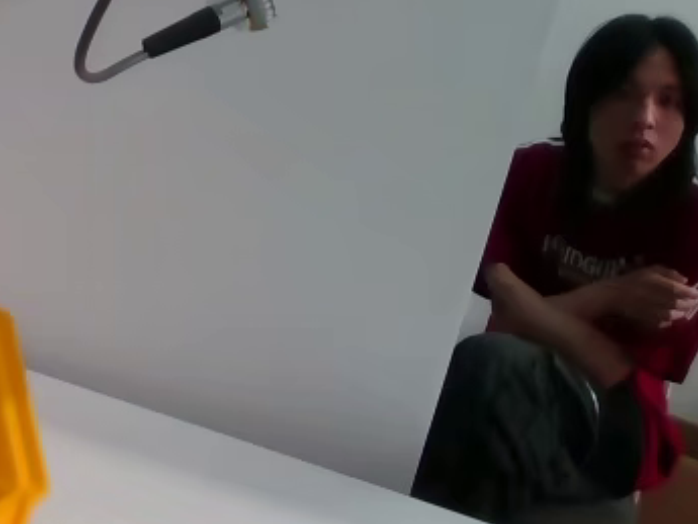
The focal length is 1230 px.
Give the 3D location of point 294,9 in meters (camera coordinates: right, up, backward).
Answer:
(-0.035, 0.162, -0.781)

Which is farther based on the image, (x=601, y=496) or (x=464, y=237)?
(x=601, y=496)

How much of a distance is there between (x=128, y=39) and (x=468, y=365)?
1.025 m

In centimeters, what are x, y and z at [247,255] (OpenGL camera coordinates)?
(-6.6, 0.4, -80.3)

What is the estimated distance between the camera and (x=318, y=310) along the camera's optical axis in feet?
2.644

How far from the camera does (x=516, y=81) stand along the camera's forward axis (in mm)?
780

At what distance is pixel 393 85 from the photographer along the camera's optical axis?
0.784m

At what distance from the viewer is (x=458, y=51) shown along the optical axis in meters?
0.778

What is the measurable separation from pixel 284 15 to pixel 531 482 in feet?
3.817

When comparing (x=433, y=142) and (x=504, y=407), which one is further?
(x=504, y=407)

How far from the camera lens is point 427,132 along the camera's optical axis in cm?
78.7

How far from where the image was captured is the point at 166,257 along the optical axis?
2.647 ft

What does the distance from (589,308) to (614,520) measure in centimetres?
37.3

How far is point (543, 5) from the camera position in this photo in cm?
77.3

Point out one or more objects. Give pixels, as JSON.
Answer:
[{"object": "seated person", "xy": [595, 286]}]

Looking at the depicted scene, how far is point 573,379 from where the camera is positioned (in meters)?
1.820

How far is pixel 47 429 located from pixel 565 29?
220.9cm

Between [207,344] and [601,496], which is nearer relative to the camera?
[207,344]
